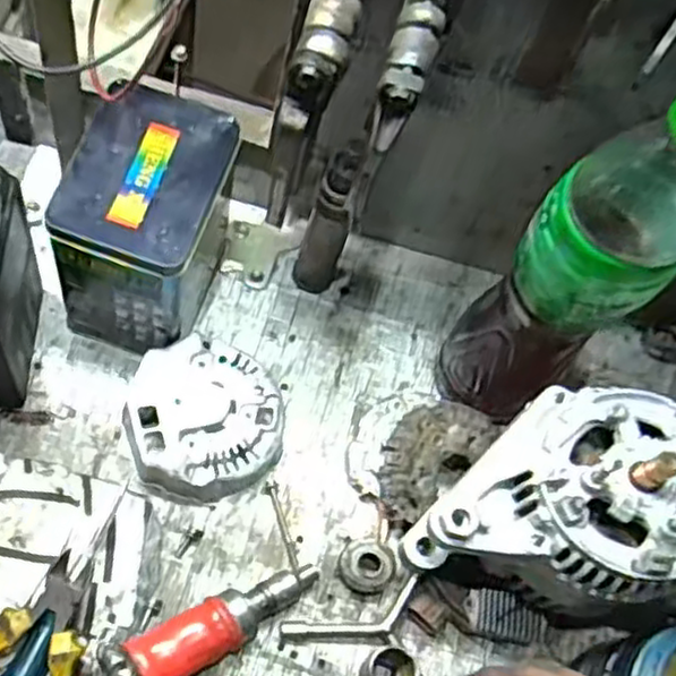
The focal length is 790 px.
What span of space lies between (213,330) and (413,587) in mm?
242

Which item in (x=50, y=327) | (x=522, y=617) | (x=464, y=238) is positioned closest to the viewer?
(x=522, y=617)

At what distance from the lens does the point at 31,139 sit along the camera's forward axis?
0.67 meters

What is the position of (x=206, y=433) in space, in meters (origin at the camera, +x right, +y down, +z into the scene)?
(-0.090, 0.065, 0.533)

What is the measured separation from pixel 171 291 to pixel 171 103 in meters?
0.13

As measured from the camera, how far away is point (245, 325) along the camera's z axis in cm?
62.3

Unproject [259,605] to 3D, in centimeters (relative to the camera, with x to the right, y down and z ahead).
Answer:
(-4.9, 17.3, 49.3)

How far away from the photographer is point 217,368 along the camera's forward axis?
1.845 ft

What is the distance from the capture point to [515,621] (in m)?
0.52

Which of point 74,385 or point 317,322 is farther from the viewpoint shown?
point 317,322

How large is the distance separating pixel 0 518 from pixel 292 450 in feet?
0.70

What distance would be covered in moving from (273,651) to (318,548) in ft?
0.26

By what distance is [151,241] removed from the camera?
1.629ft

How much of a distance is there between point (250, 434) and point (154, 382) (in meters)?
0.08

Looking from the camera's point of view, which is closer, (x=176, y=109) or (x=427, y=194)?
(x=176, y=109)

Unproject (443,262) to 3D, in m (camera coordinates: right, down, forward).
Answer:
(0.078, -0.055, 0.685)

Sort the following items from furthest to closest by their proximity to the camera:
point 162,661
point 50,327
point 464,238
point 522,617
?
point 464,238 > point 50,327 > point 522,617 > point 162,661

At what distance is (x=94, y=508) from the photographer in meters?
0.52

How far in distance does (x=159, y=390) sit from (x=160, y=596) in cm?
14.2

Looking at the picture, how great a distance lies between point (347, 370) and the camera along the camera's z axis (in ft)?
2.03

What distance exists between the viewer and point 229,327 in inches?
24.35

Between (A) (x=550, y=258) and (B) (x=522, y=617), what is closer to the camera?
(A) (x=550, y=258)

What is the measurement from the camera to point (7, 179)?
19.09 inches
